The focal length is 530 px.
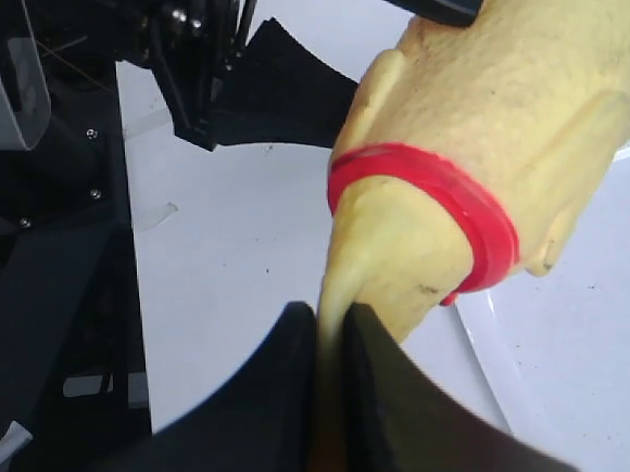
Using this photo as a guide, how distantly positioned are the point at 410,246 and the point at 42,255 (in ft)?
1.47

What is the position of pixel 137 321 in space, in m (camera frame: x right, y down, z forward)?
(-0.151, 0.073, 0.462)

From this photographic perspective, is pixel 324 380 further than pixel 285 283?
No

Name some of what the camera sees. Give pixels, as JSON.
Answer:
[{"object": "red collar ring", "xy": [452, 202]}]

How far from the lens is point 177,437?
64mm

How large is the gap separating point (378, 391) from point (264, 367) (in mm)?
19

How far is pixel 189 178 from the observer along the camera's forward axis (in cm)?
48.6

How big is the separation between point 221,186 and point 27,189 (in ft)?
0.51

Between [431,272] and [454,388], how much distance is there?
0.25m

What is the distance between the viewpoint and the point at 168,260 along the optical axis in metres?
0.46

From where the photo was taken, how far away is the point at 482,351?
360 mm

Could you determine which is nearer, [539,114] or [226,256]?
[539,114]

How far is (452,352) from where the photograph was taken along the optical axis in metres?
0.37

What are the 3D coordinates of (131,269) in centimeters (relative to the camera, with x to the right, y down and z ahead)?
(-16.0, 2.9, 47.2)

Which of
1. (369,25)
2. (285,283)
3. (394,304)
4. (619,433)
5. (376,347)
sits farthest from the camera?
(369,25)

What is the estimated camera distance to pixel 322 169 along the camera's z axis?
45.3cm

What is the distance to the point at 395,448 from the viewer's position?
6.1 centimetres

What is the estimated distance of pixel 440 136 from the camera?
0.420 feet
